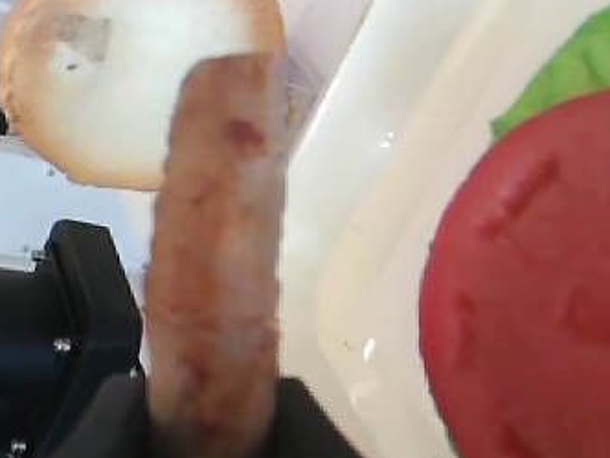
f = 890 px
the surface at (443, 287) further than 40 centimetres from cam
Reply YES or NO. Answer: NO
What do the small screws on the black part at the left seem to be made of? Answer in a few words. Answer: Shiny metal
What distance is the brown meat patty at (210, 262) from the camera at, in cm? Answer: 10.1 centimetres
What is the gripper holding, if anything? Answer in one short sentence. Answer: It is holding a brown piece that looks like a meat patty seen from its edge.
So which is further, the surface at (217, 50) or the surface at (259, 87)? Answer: the surface at (217, 50)
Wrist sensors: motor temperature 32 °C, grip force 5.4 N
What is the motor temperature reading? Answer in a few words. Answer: 32 °C
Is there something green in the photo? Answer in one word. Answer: Yes
